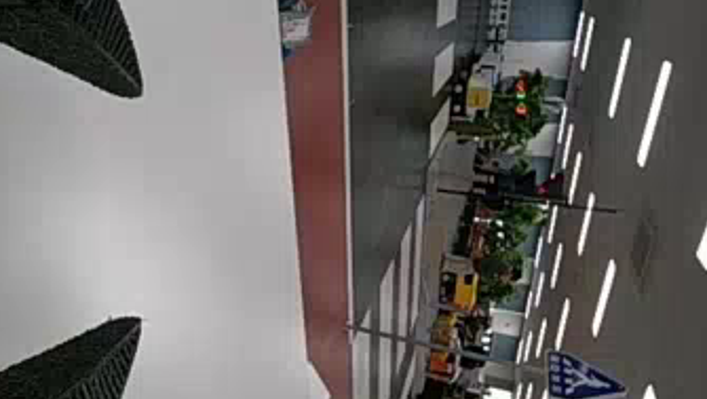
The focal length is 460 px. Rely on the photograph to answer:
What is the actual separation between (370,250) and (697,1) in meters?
4.27

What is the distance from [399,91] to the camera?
4.66 meters

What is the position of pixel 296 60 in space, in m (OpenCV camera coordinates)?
(-0.315, -0.763, 2.497)

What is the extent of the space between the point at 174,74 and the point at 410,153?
527.4 centimetres

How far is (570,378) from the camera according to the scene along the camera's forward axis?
323.3 cm

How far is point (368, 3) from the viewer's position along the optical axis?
11.323 feet

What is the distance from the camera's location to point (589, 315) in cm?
764.8

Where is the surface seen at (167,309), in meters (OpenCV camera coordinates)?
(-0.159, 0.094, 0.378)

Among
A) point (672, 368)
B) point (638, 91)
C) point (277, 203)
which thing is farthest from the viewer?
point (638, 91)

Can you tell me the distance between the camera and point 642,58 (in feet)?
21.92

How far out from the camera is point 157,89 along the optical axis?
1.102ft

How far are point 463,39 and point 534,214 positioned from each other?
477.1 cm

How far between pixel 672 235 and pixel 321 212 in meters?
3.70

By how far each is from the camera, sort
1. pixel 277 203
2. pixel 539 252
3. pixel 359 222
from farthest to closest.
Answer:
pixel 539 252
pixel 359 222
pixel 277 203

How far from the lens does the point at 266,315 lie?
561mm

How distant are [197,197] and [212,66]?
0.12 meters

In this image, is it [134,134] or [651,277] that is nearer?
[134,134]

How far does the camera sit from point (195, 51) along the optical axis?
37.3cm

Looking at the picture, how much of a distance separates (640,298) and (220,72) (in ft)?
20.17

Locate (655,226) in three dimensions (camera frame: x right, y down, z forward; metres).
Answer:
(3.316, 0.305, 5.242)

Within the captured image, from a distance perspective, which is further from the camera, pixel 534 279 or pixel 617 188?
pixel 534 279

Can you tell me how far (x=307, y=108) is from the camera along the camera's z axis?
272.7cm

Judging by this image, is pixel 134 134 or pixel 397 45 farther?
pixel 397 45
